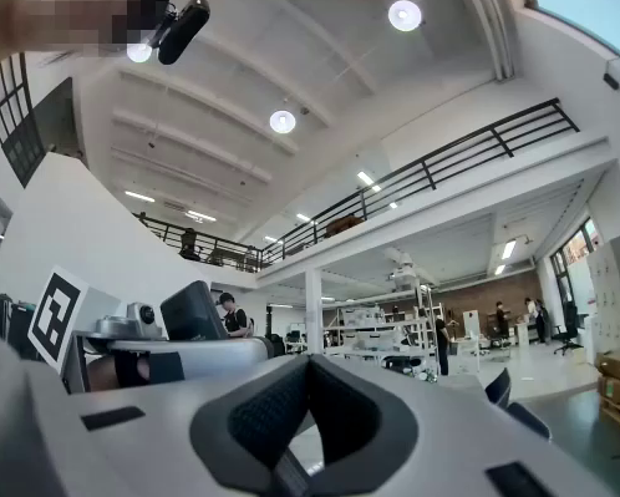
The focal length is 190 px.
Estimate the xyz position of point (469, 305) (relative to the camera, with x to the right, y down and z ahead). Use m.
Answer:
(5.912, 2.007, 5.496)

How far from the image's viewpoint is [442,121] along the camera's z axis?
9.568ft

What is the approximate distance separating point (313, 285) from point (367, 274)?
1880 millimetres

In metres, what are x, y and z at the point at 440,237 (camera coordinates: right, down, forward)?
(2.589, -0.257, 3.325)

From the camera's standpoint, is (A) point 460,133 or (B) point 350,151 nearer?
(A) point 460,133

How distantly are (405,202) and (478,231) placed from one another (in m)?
1.79

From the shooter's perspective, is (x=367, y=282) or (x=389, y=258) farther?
(x=367, y=282)

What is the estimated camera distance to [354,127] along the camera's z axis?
14.506 ft

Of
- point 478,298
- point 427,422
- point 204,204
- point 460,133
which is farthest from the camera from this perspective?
point 204,204

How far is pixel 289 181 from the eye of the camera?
239.04 inches

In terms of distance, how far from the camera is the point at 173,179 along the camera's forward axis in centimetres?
638.3

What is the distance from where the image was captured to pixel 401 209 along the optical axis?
281.9 centimetres

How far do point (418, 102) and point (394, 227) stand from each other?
119.87 inches

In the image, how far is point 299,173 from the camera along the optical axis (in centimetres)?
574.8

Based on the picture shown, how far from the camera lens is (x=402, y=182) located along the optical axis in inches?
130.14

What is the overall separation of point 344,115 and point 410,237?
13.495ft

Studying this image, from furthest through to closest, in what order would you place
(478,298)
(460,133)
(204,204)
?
(204,204), (478,298), (460,133)

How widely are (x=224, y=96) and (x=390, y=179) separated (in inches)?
189.77

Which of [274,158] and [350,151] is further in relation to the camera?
[274,158]

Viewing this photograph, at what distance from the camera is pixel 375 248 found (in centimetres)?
321.8

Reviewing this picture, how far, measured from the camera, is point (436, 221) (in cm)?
244.7

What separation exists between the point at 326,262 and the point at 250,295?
395.1 cm

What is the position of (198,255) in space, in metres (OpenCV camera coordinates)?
(-3.412, 0.191, 5.250)
